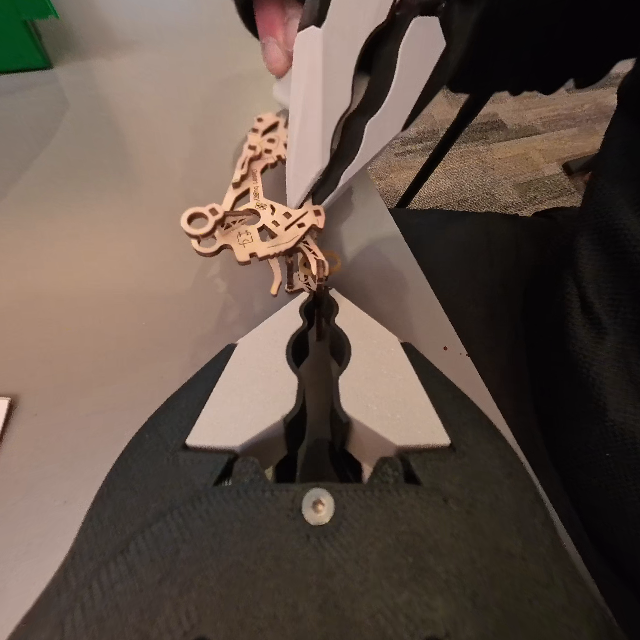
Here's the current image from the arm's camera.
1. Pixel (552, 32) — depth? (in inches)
Its depth is about 7.5 inches.
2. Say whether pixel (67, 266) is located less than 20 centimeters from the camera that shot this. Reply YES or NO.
YES
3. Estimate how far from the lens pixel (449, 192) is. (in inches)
That's 47.4 inches.
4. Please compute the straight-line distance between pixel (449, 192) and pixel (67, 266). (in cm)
About 139.1 centimeters apart.
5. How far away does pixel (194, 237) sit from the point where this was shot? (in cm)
11.2 centimeters from the camera.
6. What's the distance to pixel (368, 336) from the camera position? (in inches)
Depth: 3.9 inches.
